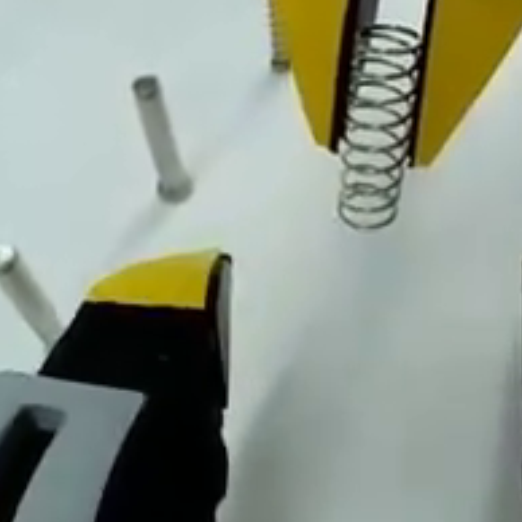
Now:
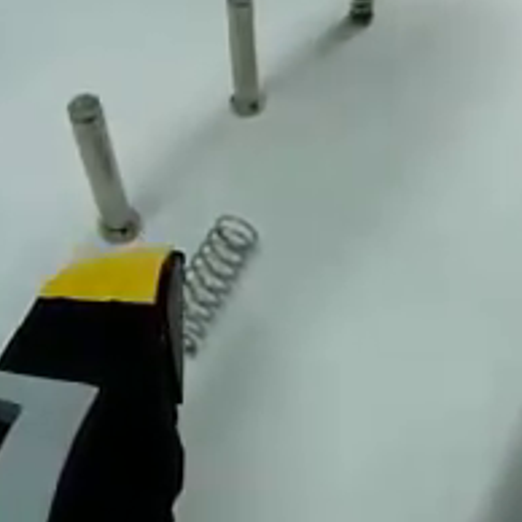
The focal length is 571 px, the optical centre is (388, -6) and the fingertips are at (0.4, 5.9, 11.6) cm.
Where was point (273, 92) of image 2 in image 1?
[204, 169]
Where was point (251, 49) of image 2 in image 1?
[168, 137]
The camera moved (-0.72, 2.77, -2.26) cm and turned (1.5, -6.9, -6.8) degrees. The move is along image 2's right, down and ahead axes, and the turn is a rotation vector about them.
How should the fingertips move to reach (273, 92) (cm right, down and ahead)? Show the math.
Match in image 1: (204, 169)
Lens distortion: too large to triangulate
Depth by eye ~ 27.1 cm
Right of the camera ~ -5.6 cm
Down from the camera ~ 4.8 cm
From the fingertips = (right, down, depth) - fingertips = (-5.6, 4.8, 27.1) - (0.4, 5.9, 11.6) = (-6.0, -1.1, 15.5) cm
Between the fingers? no
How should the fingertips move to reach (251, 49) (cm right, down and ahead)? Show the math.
Match in image 1: (168, 137)
Lens distortion: too large to triangulate
Depth by eye ~ 24.3 cm
Right of the camera ~ -6.0 cm
Down from the camera ~ 2.4 cm
From the fingertips = (right, down, depth) - fingertips = (-6.0, 2.4, 24.3) - (0.4, 5.9, 11.6) = (-6.4, -3.5, 12.7) cm
Between the fingers? no
